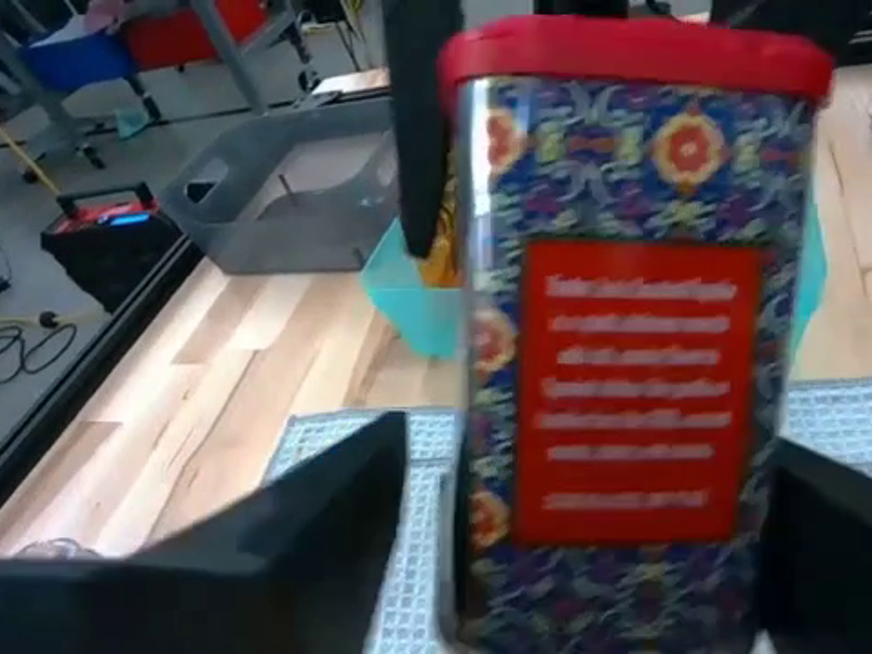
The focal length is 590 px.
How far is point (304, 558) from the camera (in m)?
0.064
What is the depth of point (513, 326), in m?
0.071
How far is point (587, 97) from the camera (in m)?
0.065
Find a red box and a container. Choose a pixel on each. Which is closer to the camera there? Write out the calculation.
Red box: at (168, 42), depth ≈ 274.6 cm
Container: at (636, 142), depth ≈ 6.6 cm
Comparison: 6.6 < 274.6
Closer: container
